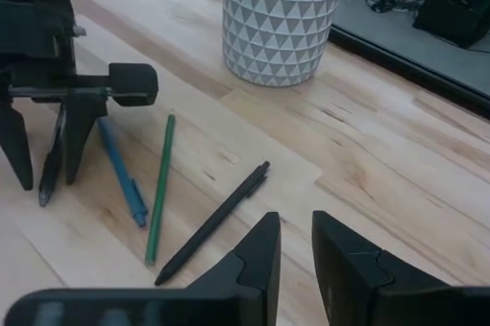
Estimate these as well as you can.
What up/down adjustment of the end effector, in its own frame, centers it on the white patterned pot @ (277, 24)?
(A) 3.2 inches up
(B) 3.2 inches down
(A)
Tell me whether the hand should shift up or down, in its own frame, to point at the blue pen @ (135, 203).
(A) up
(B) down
(B)
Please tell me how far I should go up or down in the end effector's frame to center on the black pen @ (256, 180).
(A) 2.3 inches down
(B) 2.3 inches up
(A)
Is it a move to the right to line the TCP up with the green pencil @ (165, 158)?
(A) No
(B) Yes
(A)
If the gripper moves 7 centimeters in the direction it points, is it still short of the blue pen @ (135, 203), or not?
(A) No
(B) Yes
(B)
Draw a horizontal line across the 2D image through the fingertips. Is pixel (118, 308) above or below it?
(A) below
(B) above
(A)
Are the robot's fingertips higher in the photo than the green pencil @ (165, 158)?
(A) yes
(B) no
(B)
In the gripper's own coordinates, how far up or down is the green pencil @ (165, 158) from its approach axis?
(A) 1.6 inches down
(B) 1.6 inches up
(A)
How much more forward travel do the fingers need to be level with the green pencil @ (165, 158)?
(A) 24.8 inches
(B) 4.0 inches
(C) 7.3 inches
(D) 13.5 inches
(C)
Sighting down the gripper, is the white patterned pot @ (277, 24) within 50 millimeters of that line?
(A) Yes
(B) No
(B)
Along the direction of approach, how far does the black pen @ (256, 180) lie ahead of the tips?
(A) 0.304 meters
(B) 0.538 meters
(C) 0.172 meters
(C)
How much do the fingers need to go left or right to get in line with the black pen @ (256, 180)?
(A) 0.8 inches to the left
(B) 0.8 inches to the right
(A)
